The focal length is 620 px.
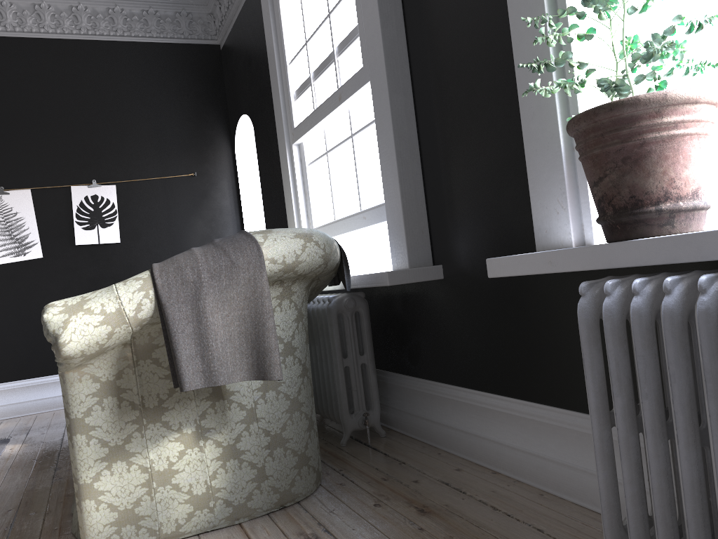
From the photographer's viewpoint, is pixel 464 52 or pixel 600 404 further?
pixel 464 52

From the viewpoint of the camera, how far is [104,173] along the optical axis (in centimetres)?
610

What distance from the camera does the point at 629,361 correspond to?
1538 millimetres

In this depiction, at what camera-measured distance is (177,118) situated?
6.39 meters

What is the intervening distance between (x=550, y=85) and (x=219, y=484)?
1.86 metres

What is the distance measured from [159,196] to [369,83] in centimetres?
368

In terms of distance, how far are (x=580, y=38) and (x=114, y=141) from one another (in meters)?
5.41

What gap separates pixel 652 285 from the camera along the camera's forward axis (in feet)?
4.83

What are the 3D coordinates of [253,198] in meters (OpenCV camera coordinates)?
(-1.12, -0.89, 6.58)

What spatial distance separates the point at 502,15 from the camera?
93.2 inches

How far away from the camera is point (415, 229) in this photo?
3008mm

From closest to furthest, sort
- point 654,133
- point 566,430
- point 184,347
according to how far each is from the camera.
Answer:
point 654,133
point 184,347
point 566,430

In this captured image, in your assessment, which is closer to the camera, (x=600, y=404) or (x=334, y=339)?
(x=600, y=404)

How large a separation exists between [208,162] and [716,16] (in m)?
5.61

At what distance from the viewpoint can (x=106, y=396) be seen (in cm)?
224

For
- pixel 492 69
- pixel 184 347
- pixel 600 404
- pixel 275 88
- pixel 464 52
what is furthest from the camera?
pixel 275 88

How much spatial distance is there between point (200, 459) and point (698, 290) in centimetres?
180

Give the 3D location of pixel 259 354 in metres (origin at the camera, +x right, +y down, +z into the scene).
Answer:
(-0.36, 0.26, 2.26)

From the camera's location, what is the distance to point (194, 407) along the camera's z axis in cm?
236

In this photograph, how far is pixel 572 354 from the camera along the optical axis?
222cm

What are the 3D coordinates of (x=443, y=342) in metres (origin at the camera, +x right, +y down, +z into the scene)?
(0.41, 0.29, 3.04)

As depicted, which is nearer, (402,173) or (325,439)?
(402,173)

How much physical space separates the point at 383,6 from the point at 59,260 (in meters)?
4.31
